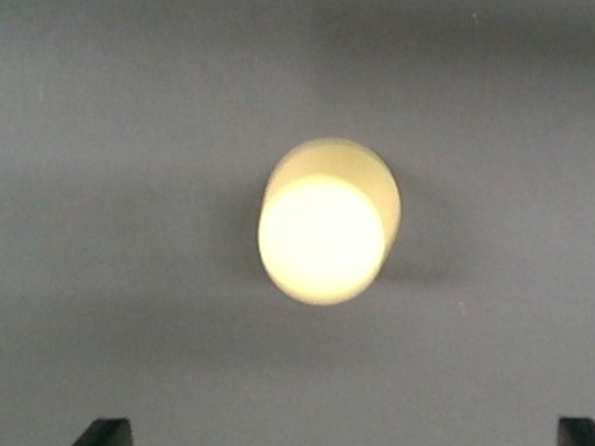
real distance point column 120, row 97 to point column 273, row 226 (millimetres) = 140
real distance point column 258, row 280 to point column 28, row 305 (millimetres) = 136
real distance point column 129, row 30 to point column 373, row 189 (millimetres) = 166
